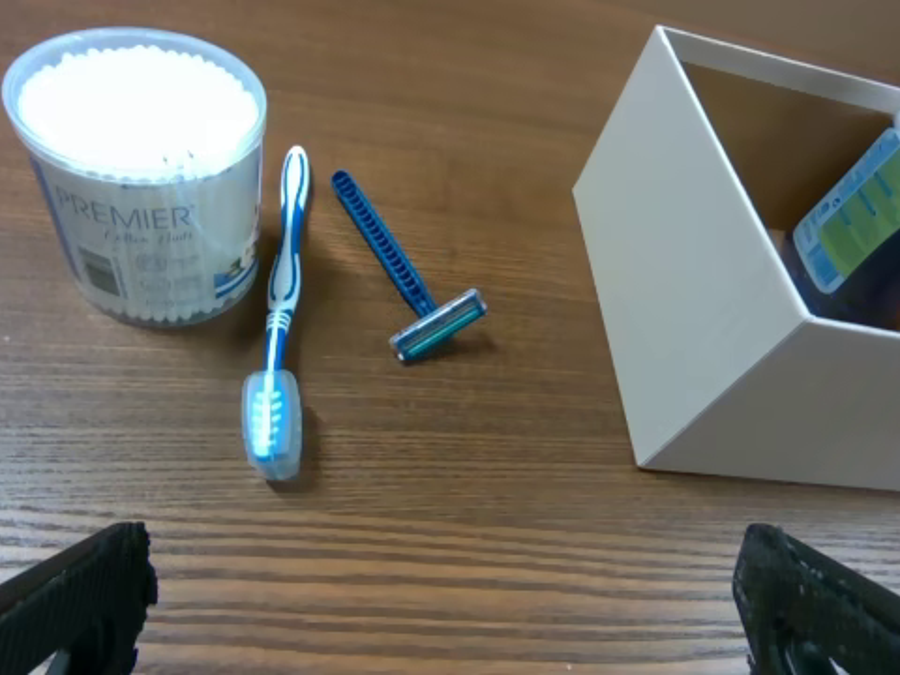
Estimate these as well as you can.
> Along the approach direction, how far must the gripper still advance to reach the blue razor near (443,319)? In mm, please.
168mm
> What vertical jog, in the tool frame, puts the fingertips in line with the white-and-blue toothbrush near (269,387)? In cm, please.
Down by 3.7cm
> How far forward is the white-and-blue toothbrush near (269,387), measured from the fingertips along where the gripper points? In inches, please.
4.4in
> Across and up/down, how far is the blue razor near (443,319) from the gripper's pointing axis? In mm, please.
Left by 2mm; down by 35mm
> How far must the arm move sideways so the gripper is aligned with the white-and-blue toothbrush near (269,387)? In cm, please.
Left by 6.2cm
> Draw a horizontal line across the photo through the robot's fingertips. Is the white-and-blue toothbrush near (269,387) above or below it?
Above
